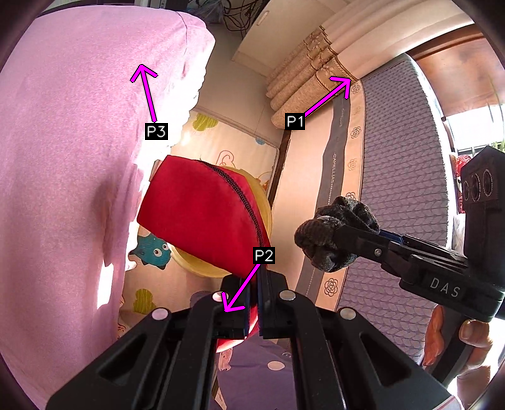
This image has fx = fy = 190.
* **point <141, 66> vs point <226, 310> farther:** Point <141, 66>
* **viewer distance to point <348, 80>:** 45.9 cm
